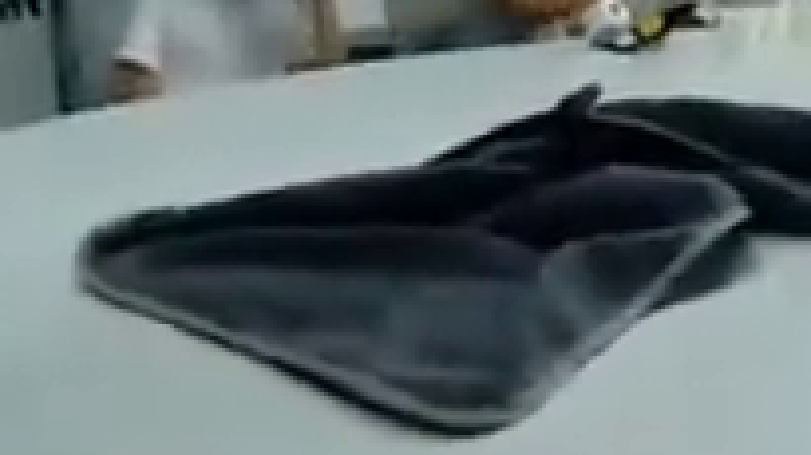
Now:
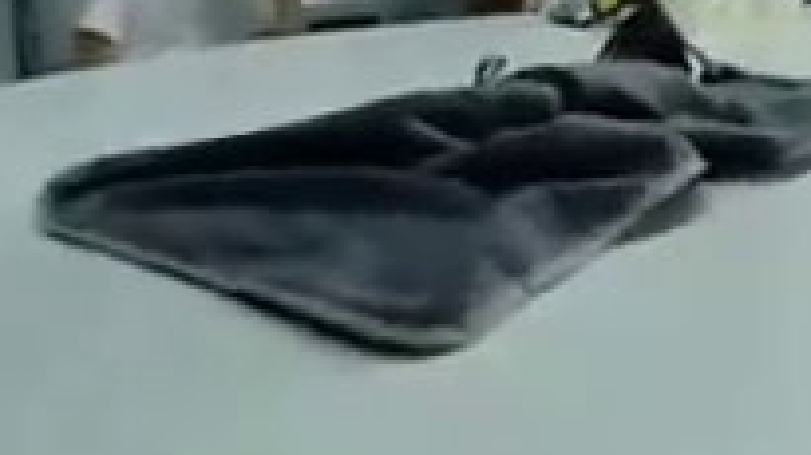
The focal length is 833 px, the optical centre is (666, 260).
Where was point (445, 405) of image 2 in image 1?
out of view
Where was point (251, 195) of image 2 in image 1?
[293, 254]
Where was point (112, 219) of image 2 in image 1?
[153, 279]
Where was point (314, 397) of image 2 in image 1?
out of view
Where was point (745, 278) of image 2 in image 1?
[794, 339]
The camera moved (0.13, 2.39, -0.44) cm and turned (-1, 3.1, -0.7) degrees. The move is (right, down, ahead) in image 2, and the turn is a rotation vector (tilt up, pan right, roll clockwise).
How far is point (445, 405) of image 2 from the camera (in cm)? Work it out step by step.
Same point in image 1: out of view, so can't triangulate
Estimated depth ≈ 29.3 cm
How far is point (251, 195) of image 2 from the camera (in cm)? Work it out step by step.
Same point in image 1: (293, 254)
Lens distortion: too large to triangulate
Estimated depth ≈ 43.1 cm
